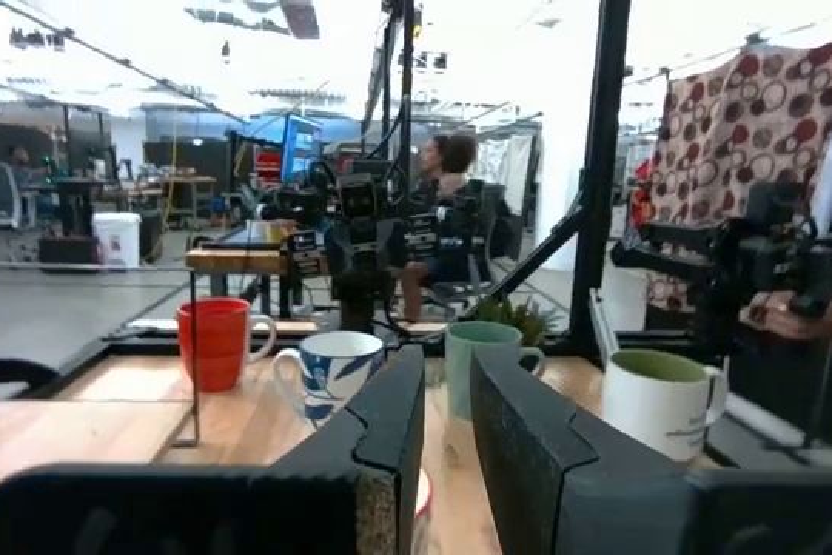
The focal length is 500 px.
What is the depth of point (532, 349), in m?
0.587
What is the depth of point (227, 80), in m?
4.645
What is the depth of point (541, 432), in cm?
6.8
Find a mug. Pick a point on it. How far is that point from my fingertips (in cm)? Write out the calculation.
Where the fingertips would meet: pixel (453, 369), depth ~ 11.0 cm
Mug: pixel (666, 393), depth ~ 47.0 cm
Forward = object depth - fingertip depth = 47.0 - 11.0 = 36.0 cm
Right of the fingertips ~ 23.5 cm
Down from the fingertips ~ 8.7 cm
Straight-line distance = sqrt(forward**2 + right**2 + down**2) = sqrt(36.0**2 + 23.5**2 + 8.7**2) = 43.9 cm
